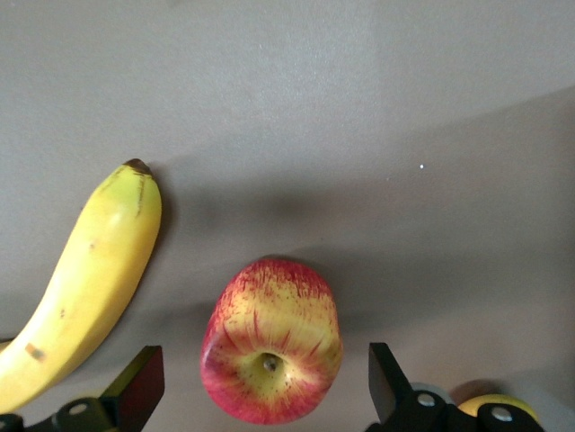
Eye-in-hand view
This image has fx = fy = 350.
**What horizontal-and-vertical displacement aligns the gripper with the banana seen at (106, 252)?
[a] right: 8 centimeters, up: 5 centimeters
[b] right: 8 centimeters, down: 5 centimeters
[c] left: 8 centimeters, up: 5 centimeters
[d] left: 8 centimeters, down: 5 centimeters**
c

